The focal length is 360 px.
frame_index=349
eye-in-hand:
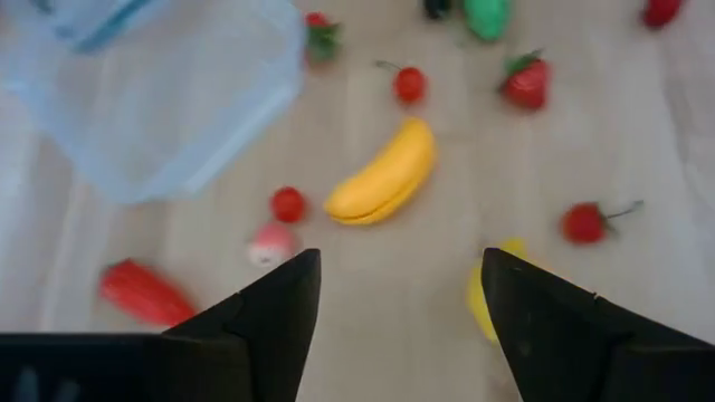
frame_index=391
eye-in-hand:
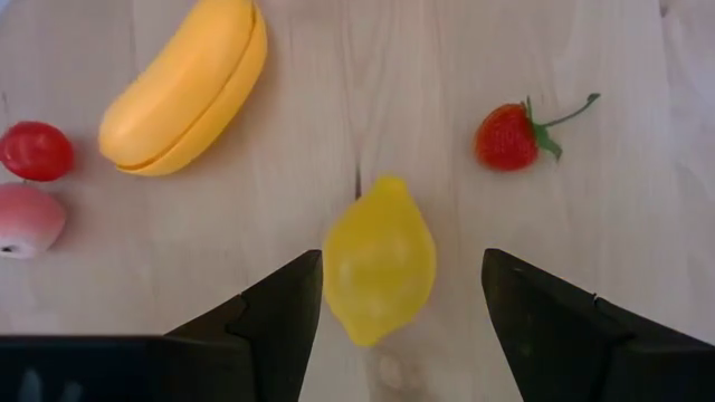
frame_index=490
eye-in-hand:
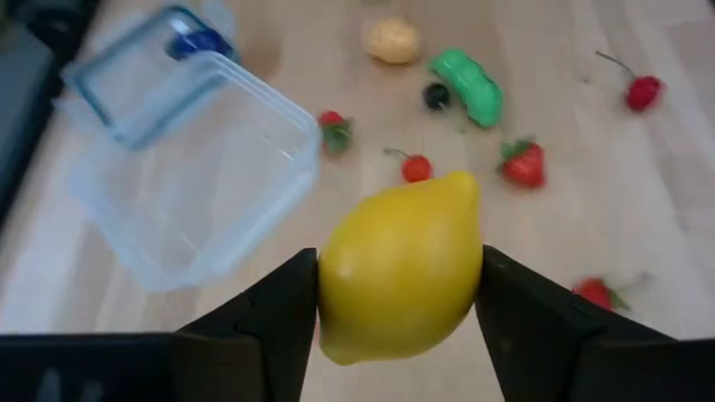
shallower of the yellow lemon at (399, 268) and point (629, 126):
The yellow lemon at (399, 268)
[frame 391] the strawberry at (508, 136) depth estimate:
14.0 cm
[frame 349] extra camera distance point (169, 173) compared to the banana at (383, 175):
5.2 cm
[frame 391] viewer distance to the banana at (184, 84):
13.3 cm
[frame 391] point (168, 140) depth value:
14.0 cm
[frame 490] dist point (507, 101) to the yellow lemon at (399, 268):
29.6 cm
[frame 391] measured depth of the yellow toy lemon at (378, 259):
11.8 cm
